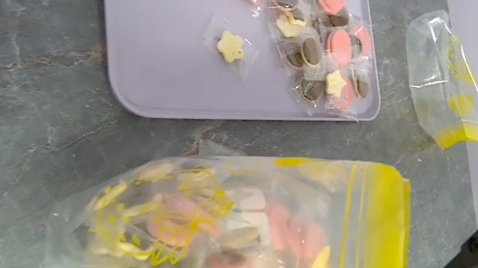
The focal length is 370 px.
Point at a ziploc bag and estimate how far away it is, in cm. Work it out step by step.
Location: (447, 99)
Edge pixels: (415, 19), (462, 141)
Apparent size = √((462 − 415)² + (141 − 19)²) = 131 px
Actual size ≈ 18.4 cm
Distance from the camera = focal length × actual size ÷ apparent size = 370 × 18.4 ÷ 131 = 52.0 cm
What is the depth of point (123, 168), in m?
0.31
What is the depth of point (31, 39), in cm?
28.1
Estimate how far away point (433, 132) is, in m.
0.61
